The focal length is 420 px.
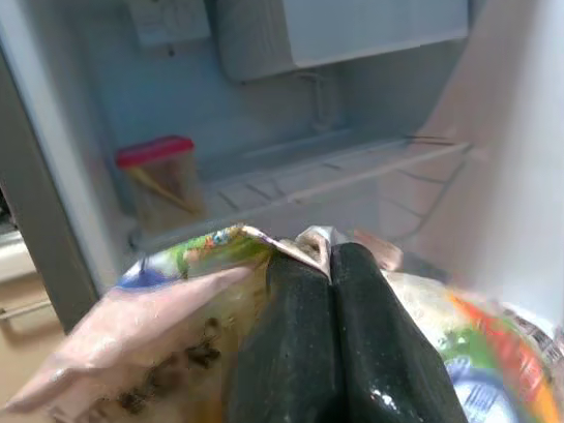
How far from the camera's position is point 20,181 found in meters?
0.22

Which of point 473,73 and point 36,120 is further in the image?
point 473,73

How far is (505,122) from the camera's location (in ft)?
1.27

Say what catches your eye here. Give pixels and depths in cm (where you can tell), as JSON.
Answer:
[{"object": "red-lidded container", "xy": [159, 178], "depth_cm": 36.3}, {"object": "crinkly snack bag", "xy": [164, 313], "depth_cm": 8.9}, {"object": "wire shelf", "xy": [339, 168]}]

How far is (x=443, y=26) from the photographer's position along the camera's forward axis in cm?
38.0

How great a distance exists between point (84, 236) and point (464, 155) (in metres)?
0.38

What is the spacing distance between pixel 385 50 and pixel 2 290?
57.2 centimetres

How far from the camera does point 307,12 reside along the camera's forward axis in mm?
343

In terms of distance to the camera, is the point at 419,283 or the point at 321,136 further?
the point at 321,136

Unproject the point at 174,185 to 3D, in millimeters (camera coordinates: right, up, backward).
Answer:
(-94, 22, -371)

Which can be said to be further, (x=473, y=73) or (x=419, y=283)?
(x=473, y=73)

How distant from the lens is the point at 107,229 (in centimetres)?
25.2

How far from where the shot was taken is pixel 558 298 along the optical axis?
0.38 metres

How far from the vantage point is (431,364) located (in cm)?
6.4

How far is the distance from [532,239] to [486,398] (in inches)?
14.30

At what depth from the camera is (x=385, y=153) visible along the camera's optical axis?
19.52 inches

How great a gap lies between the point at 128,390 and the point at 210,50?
553 mm

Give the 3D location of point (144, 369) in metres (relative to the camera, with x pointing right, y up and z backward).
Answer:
(-0.030, -0.034, -0.091)
